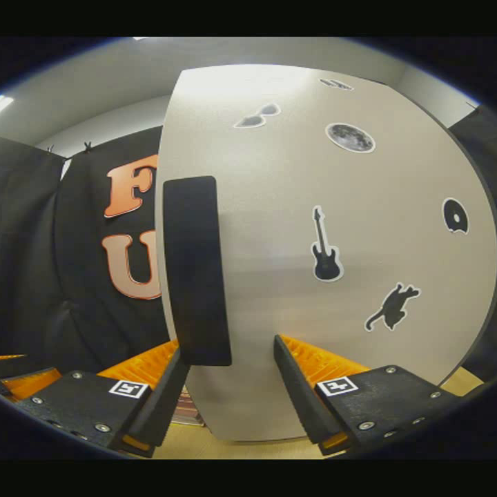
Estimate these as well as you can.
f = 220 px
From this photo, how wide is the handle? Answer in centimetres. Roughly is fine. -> 3
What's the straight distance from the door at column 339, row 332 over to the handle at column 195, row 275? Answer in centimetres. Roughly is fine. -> 12
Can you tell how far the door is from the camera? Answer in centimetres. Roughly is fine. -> 14
